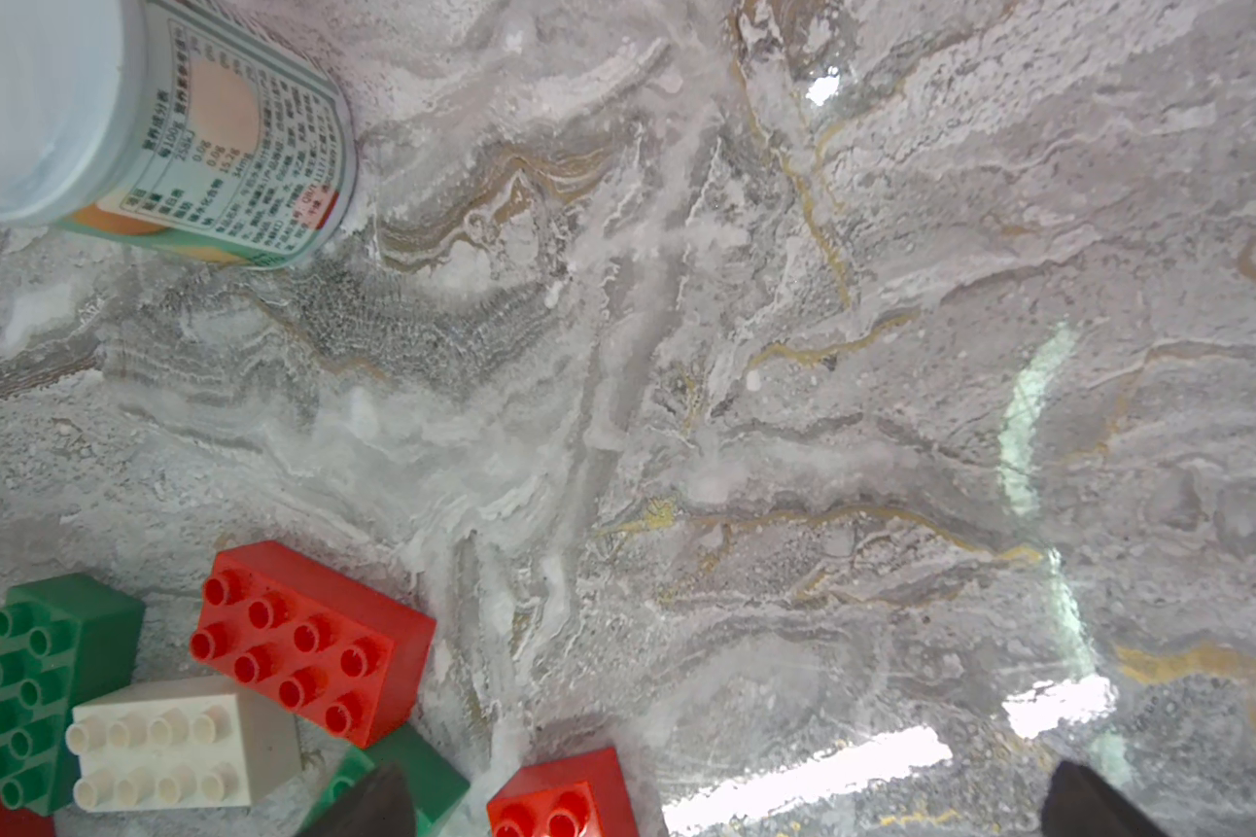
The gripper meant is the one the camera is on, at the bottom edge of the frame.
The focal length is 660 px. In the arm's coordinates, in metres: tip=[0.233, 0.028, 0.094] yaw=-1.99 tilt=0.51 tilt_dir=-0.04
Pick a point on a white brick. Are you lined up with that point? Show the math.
White brick: pixel (173, 745)
Going straight down, the gripper lands at: (789, 635)
Offset right in the image: about -0.181 m
Offset up in the image: about -0.037 m
Image right, in the arm's axes = (cos(yaw), sin(yaw)) = (cos(-1.99), sin(-1.99)) = (-0.407, -0.913)
Image up, in the arm's axes = (-sin(yaw), cos(yaw)) = (0.913, -0.407)
Move = offset right * image right + offset up * image up = -0.181 * (-0.407, -0.913) + (-0.037) * (0.913, -0.407) = (0.040, 0.180) m
New position = tip + move = (0.233, 0.028) + (0.040, 0.180) = (0.273, 0.208) m
Distance to move = sqrt(0.040^2 + 0.180^2) = 0.184 m
Lined up (within 0.02 m)? 0.184 >= 0.02, so no
